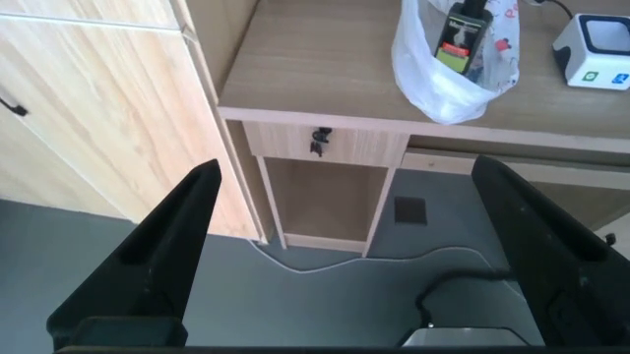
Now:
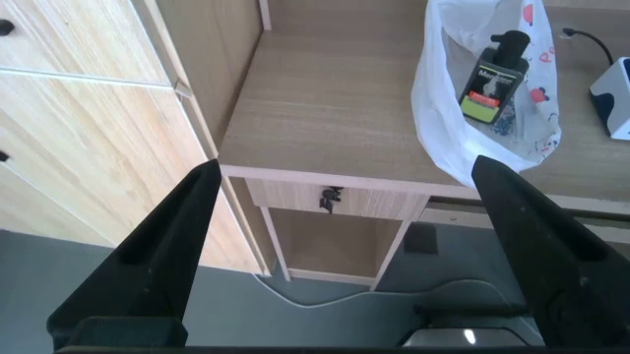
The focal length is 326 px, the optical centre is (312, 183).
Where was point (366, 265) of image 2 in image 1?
[357, 229]
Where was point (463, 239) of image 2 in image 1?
[450, 210]
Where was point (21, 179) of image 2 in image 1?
[36, 138]
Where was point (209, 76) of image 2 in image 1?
[211, 28]
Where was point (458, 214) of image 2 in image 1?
[435, 158]
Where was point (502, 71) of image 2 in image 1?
[469, 21]
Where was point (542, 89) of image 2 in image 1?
[506, 40]
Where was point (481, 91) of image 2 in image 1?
[452, 42]
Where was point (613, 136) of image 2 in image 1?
[570, 83]
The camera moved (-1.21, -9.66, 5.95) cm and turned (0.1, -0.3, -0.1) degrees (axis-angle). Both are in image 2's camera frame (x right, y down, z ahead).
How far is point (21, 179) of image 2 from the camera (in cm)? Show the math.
In image 1: (36, 138)
Lens distortion: small
Without the rotation = (36, 138) rotated by (-0.1, 0.3, 0.1) degrees = (39, 138)
Shift in y = 138 - 179 = -41 px
Pixels from centre = 138 - 183 = -45 px
Depth = (focal length * move down - pixels from centre * move ahead) / shift = (326 * (-9.66) - (-45) * 5.95) / (-41) = (-3149.16 - (-267.75)) / (-41) = -2881.41 / (-41) = 70.3 cm
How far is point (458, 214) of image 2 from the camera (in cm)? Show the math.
In image 1: (435, 158)
Lens distortion: small
Without the rotation = (435, 158) rotated by (-0.1, 0.3, 0.1) degrees = (437, 159)
Shift in y = 159 - 214 = -55 px
Pixels from centre = 159 - 183 = -24 px
Depth = (focal length * move down - pixels from centre * move ahead) / shift = (326 * (-9.66) - (-24) * 5.95) / (-55) = (-3149.16 - (-142.8)) / (-55) = -3006.36 / (-55) = 54.7 cm
